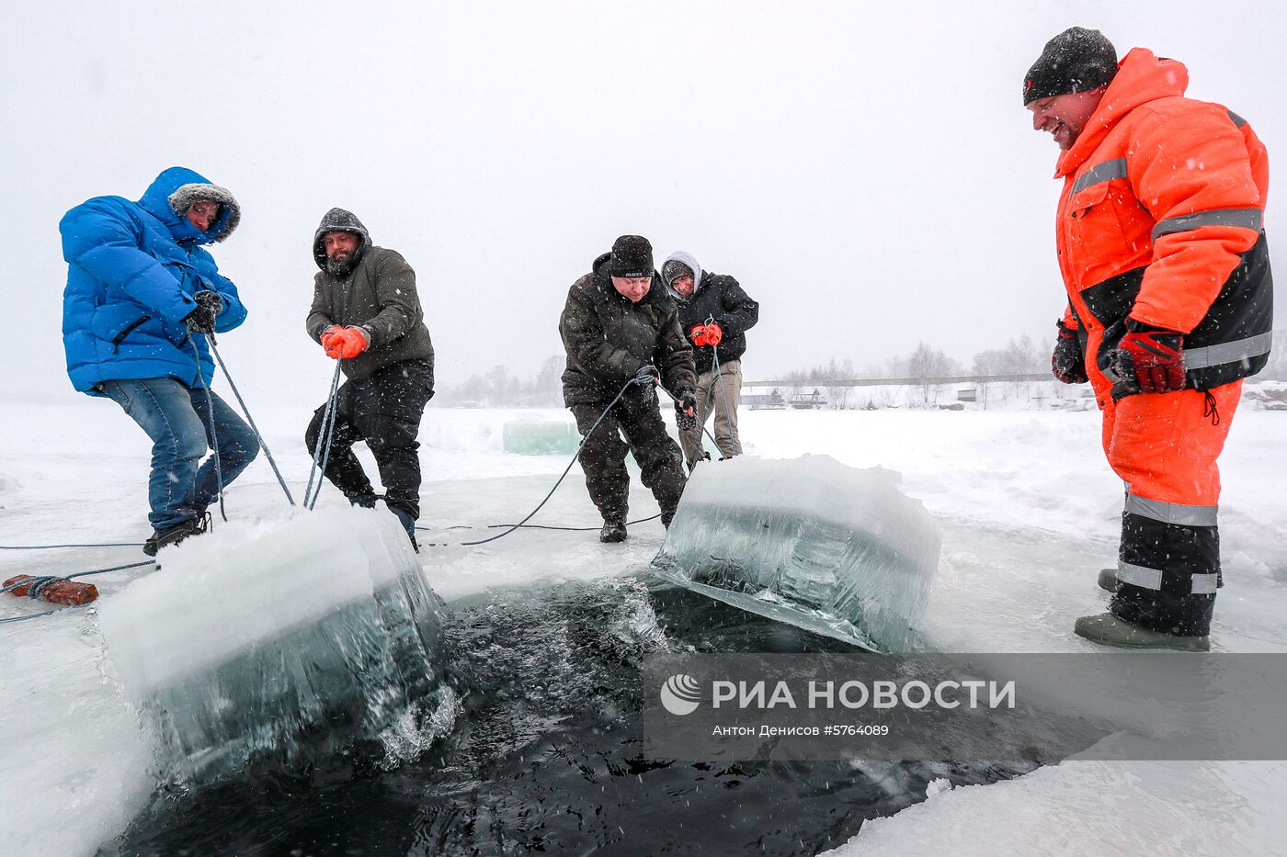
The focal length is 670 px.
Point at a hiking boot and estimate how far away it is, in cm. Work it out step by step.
Location: (1134, 635)
Edges: (1074, 625), (1210, 648)
Span in pixels = sqrt((1210 - 1074)^2 + (648 - 625)^2) = 138 px
True span ≈ 37.8 cm
Depth = focal length * true span / span in pixels = 670 * 37.8 / 138 = 183.5 cm
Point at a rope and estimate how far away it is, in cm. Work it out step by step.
Location: (550, 528)
Edges: (415, 528), (660, 515)
Span in pixels = sqrt((660 - 415)^2 + (528 - 515)^2) = 245 px
True span ≈ 129.0 cm
Depth = focal length * true span / span in pixels = 670 * 129.0 / 245 = 352.8 cm
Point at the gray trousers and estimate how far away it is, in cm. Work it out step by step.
Location: (723, 411)
Edges: (690, 468), (730, 360)
Span in pixels = sqrt((730 - 690)^2 + (468 - 360)^2) = 115 px
True span ≈ 74.5 cm
Depth = focal length * true span / span in pixels = 670 * 74.5 / 115 = 434.0 cm
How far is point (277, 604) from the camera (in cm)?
136.6
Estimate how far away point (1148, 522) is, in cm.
181.2
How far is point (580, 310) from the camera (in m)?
3.02
